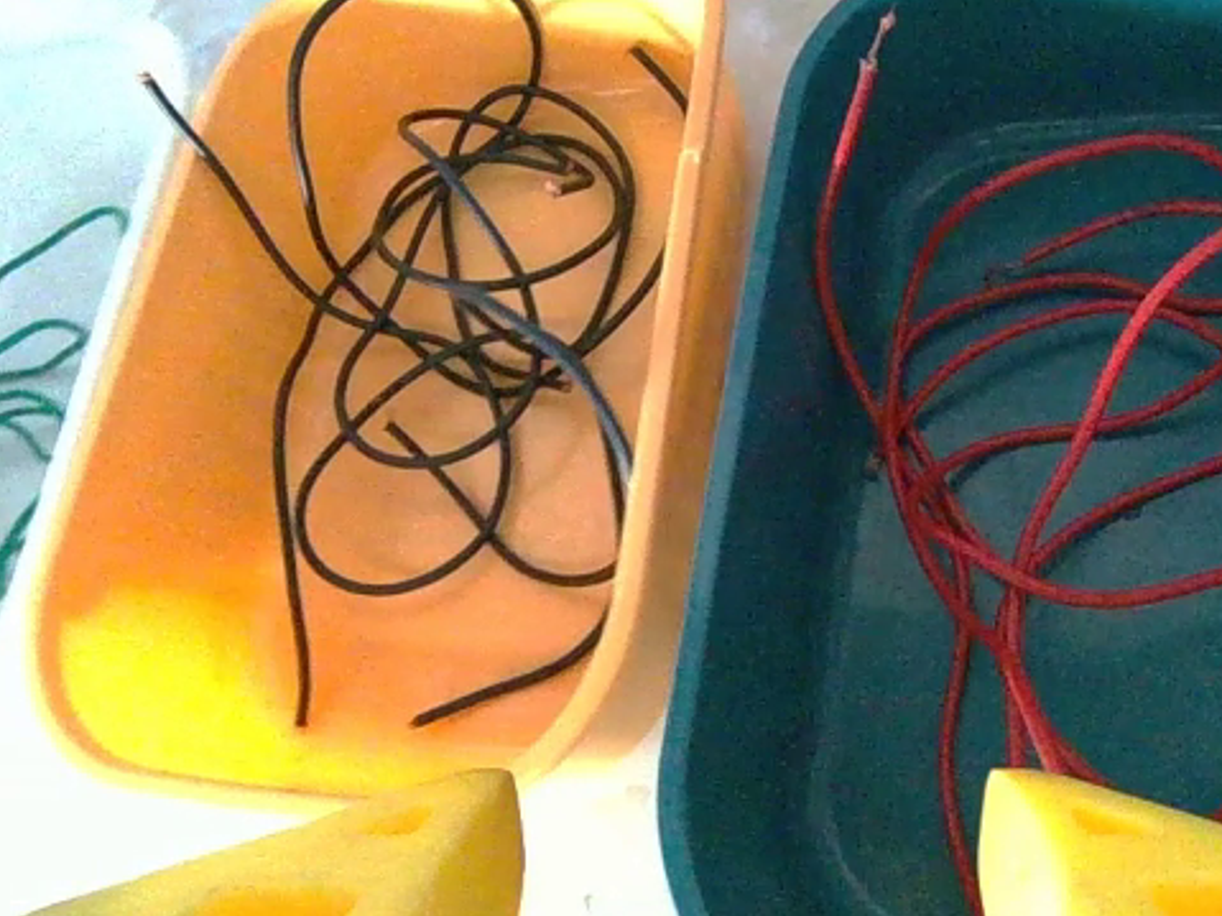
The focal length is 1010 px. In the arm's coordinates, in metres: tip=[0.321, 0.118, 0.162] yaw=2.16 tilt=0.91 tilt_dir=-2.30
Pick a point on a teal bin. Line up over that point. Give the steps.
Teal bin: at (771, 458)
Going straight down, the gripper lands at: (948, 861)
Gap right in the picture ≈ -0.026 m
Gap up in the picture ≈ 0.080 m
Picture right, in the arm's axes = (cos(yaw), sin(yaw)) = (cos(2.16), sin(2.16)) = (-0.556, 0.831)
Picture up, in the arm's axes = (-sin(yaw), cos(yaw)) = (-0.831, -0.556)
Move = gap right * picture right + gap up * picture up = -0.026 * (-0.556, 0.831) + 0.080 * (-0.831, -0.556) = (-0.052, -0.066) m
Goal = tip + move = (0.321, 0.118) + (-0.052, -0.066) = (0.269, 0.052) m
Length of the move = sqrt((-0.052)^2 + (-0.066)^2) = 0.084 m
Lined up before the move (within 0.02 m)? 0.084 >= 0.02, so no
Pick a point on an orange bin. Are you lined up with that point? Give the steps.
Orange bin: at (161, 662)
Going straight down, the gripper lands at: (948, 861)
Gap right in the picture ≈ -0.206 m
Gap up in the picture ≈ 0.051 m
Picture right, in the arm's axes = (cos(yaw), sin(yaw)) = (cos(2.16), sin(2.16)) = (-0.556, 0.831)
Picture up, in the arm's axes = (-sin(yaw), cos(yaw)) = (-0.831, -0.556)
Move = gap right * picture right + gap up * picture up = -0.206 * (-0.556, 0.831) + 0.051 * (-0.831, -0.556) = (0.072, -0.200) m
Goal = tip + move = (0.321, 0.118) + (0.072, -0.200) = (0.393, -0.082) m
Length of the move = sqrt(0.072^2 + (-0.200)^2) = 0.213 m
Lined up (within 0.02 m)? 0.213 >= 0.02, so no
